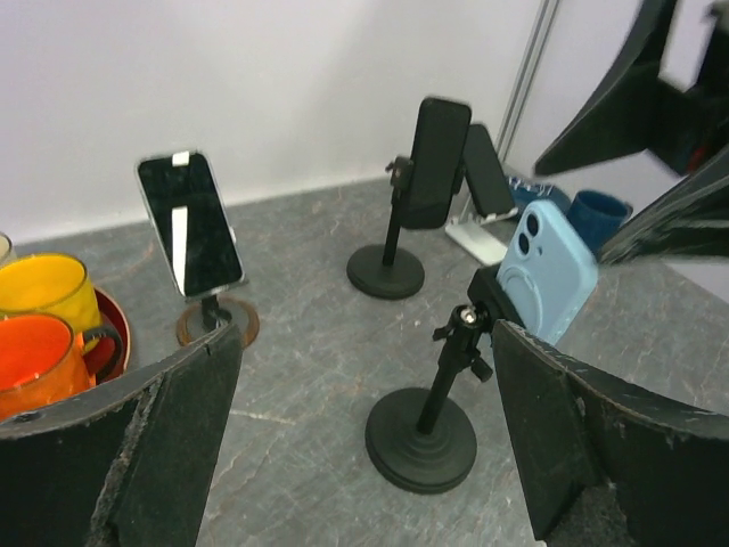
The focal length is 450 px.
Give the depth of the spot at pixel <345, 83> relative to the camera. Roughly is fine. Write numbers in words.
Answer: seventy-six centimetres
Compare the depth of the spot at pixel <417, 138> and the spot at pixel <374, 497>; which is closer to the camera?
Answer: the spot at pixel <374, 497>
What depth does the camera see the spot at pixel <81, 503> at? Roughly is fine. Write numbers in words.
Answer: seven centimetres
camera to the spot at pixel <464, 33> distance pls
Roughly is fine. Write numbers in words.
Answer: eighty-two centimetres
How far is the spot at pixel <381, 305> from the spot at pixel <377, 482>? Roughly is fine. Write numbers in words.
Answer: twenty-four centimetres
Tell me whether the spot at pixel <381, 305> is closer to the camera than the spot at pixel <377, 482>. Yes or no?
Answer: no
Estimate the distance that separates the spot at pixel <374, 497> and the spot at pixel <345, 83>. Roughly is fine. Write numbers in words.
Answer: sixty-four centimetres
